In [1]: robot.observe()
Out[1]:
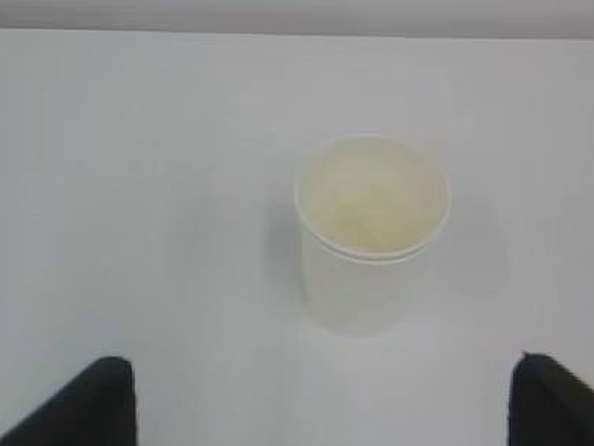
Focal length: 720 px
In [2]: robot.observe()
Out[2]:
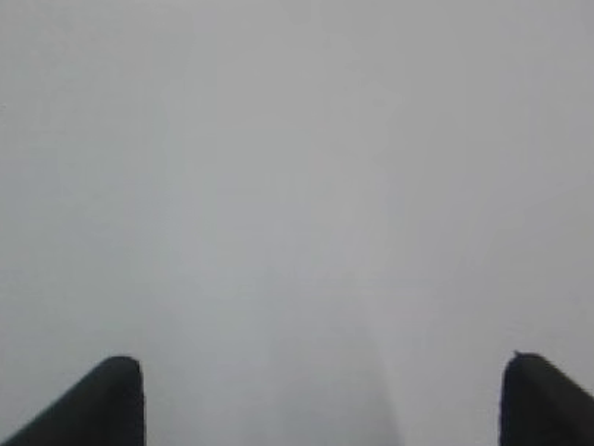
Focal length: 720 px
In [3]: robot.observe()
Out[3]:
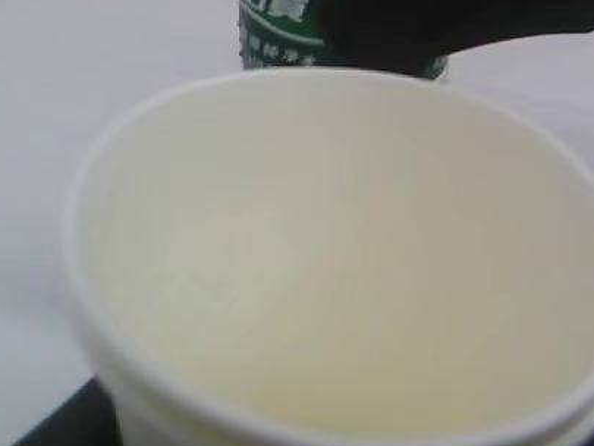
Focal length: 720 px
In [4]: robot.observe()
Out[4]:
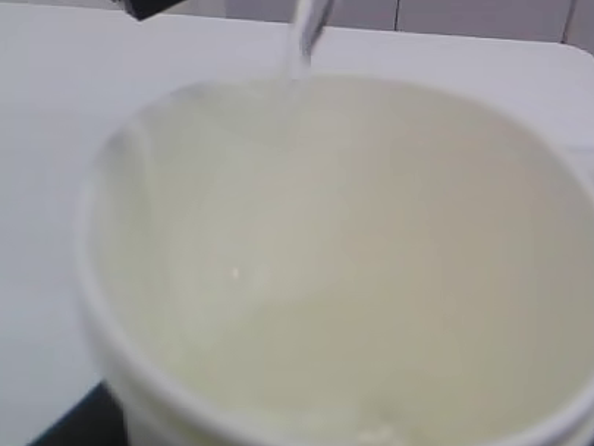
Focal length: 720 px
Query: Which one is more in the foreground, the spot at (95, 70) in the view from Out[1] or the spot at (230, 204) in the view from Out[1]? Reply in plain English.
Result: Comparing how far the spot at (95, 70) in the view from Out[1] and the spot at (230, 204) in the view from Out[1] are from the camera, the nearer is the spot at (230, 204) in the view from Out[1].
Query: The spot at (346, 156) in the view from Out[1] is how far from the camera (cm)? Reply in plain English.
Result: The spot at (346, 156) in the view from Out[1] is at a depth of 34.9 cm.
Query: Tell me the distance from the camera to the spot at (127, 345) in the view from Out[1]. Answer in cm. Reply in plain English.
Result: The z-distance from the camera to the spot at (127, 345) in the view from Out[1] is 37.5 cm.
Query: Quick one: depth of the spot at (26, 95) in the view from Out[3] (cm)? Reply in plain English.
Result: The spot at (26, 95) in the view from Out[3] is at a depth of 39.4 cm.
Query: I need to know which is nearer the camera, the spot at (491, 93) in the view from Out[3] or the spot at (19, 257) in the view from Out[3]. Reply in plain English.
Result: Of the spot at (19, 257) in the view from Out[3] and the spot at (491, 93) in the view from Out[3], the one nearer the lens is the spot at (19, 257) in the view from Out[3].
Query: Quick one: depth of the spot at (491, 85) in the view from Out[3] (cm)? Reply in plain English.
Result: Relative to the camera, the spot at (491, 85) in the view from Out[3] sits at a depth of 47.1 cm.
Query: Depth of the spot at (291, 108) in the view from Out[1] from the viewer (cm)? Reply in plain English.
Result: The scene depth at the spot at (291, 108) in the view from Out[1] is 51.1 cm.
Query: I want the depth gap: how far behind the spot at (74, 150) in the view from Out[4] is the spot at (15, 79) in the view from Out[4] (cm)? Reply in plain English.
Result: The difference in camera distance, the spot at (15, 79) in the view from Out[4] minus the spot at (74, 150) in the view from Out[4], is 7.5 cm.
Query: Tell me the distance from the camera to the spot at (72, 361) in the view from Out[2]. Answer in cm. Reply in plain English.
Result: The camera sees the spot at (72, 361) in the view from Out[2] at a depth of 18.5 cm.
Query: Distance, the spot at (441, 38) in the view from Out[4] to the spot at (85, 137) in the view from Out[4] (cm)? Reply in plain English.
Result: The spot at (441, 38) in the view from Out[4] and the spot at (85, 137) in the view from Out[4] sit about 28.8 cm from each other.
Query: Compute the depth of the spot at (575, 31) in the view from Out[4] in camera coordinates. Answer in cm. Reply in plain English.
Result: The distance between the lens and the spot at (575, 31) in the view from Out[4] is 188.3 cm.
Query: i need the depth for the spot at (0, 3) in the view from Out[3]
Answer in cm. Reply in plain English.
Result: Seen from the camera, the spot at (0, 3) in the view from Out[3] lies at a depth of 50.8 cm.
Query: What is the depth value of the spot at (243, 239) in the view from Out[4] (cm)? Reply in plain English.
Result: The spot at (243, 239) in the view from Out[4] has a depth from the camera of 13.2 cm.
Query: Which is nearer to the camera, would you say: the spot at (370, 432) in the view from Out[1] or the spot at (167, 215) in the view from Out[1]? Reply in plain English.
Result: Comparing how far the spot at (370, 432) in the view from Out[1] and the spot at (167, 215) in the view from Out[1] are from the camera, the nearer is the spot at (370, 432) in the view from Out[1].
